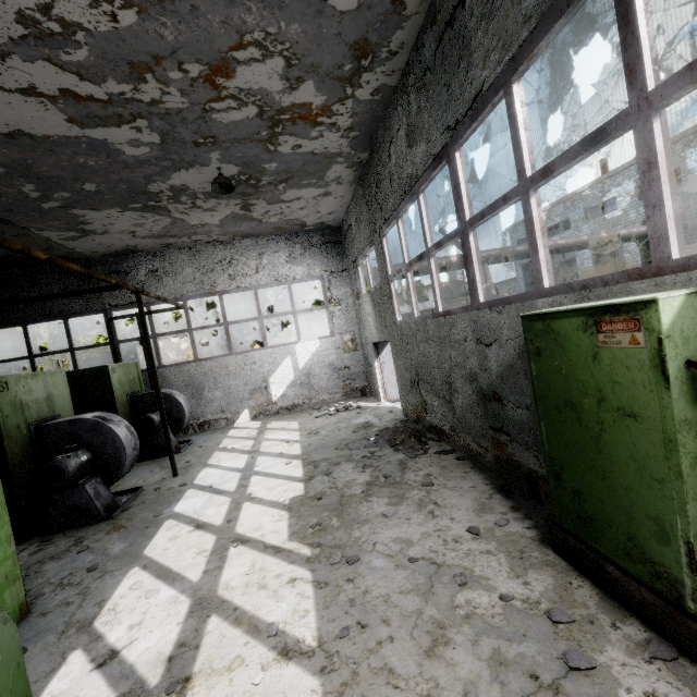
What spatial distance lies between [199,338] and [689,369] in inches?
1440

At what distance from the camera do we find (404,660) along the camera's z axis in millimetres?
2742

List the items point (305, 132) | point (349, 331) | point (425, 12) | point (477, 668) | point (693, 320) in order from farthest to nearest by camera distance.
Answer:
1. point (349, 331)
2. point (305, 132)
3. point (425, 12)
4. point (477, 668)
5. point (693, 320)

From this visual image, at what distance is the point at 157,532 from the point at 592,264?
35708 millimetres

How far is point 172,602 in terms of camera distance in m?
3.91

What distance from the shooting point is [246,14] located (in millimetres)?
4516

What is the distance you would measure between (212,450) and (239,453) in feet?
4.31

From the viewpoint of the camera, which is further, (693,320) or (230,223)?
(230,223)

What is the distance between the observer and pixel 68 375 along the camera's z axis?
976 centimetres

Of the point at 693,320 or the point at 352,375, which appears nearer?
the point at 693,320

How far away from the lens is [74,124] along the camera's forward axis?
588cm

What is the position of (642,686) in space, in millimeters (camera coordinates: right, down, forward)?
(1913, 2204, 2271)

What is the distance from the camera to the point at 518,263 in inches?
1535

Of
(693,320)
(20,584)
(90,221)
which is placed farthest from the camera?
(90,221)

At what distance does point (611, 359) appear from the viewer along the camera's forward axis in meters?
2.57

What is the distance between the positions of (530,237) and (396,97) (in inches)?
175

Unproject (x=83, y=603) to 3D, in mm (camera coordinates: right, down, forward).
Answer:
(-3178, 3060, 4176)

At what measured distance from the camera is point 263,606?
3604mm

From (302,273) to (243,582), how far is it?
11.2 metres

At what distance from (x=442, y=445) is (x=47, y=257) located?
24.4 feet

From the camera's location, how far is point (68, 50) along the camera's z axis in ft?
15.0

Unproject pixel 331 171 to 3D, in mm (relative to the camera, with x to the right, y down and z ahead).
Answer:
(-446, -4677, 9211)

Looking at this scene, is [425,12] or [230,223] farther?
[230,223]
